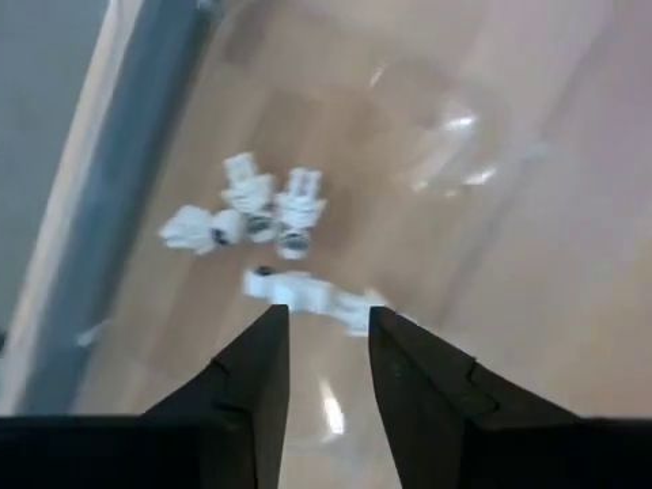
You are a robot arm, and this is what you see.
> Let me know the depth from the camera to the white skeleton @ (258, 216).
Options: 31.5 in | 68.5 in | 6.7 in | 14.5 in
6.7 in
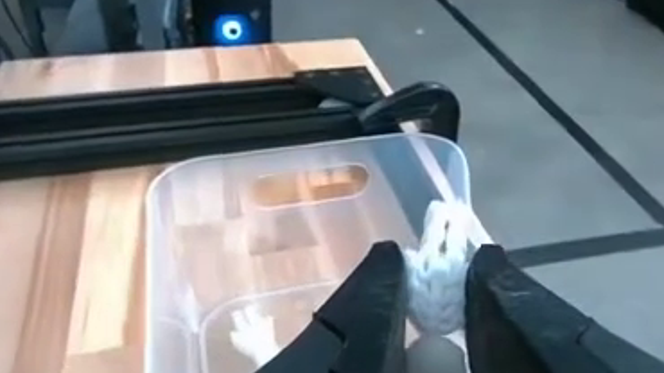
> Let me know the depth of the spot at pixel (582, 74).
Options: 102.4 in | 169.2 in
102.4 in
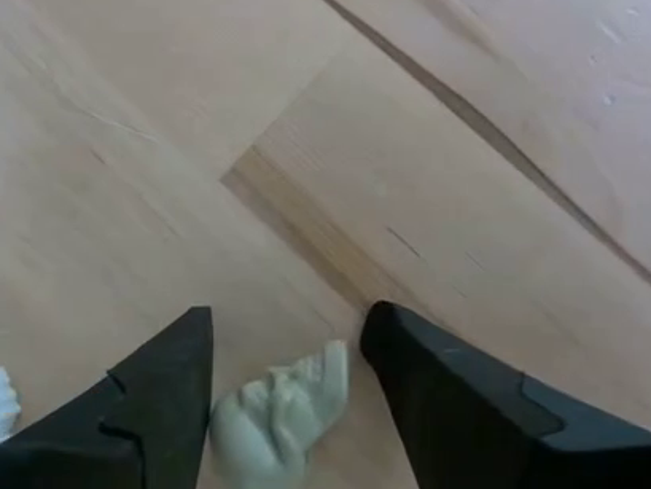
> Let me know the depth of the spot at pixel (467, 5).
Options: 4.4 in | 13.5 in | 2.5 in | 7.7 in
4.4 in
